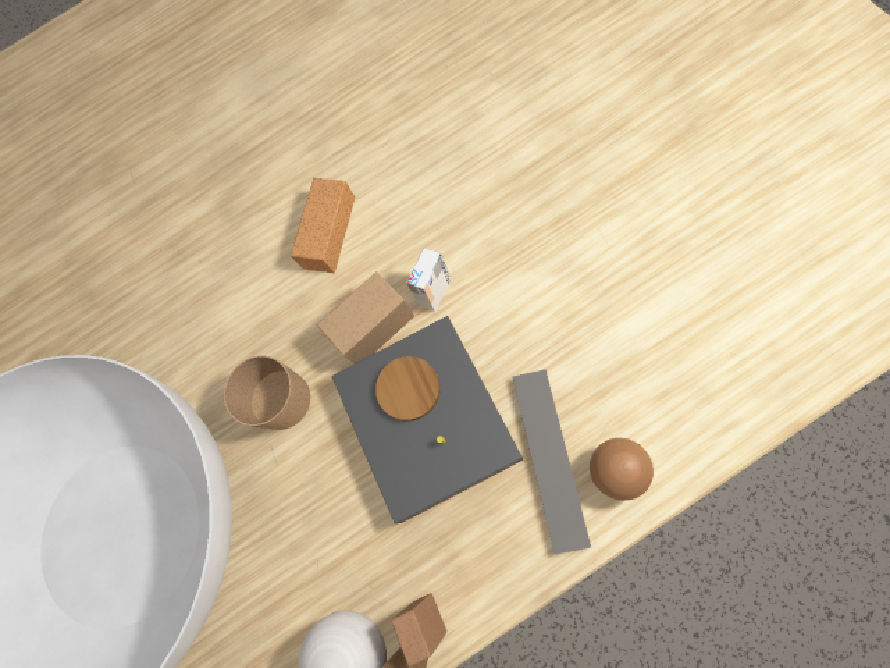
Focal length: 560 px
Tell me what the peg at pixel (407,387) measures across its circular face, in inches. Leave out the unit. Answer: 1.9
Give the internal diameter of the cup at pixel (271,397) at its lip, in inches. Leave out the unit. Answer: 2.0
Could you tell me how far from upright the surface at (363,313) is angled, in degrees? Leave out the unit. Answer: 90
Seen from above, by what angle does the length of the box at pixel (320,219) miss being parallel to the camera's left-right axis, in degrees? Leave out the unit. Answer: 79
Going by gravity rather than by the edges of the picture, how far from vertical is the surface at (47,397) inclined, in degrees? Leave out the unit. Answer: 30
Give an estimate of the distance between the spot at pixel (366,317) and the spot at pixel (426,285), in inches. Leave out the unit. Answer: 2.1
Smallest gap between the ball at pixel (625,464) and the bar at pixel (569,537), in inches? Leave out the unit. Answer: 0.5
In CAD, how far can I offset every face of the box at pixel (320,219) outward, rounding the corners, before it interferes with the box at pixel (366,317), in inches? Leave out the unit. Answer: 1.8
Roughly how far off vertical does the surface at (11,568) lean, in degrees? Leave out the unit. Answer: 59
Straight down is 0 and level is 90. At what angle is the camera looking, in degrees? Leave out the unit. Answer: 19
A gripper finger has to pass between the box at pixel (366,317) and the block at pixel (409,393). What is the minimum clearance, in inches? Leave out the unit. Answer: 0.2
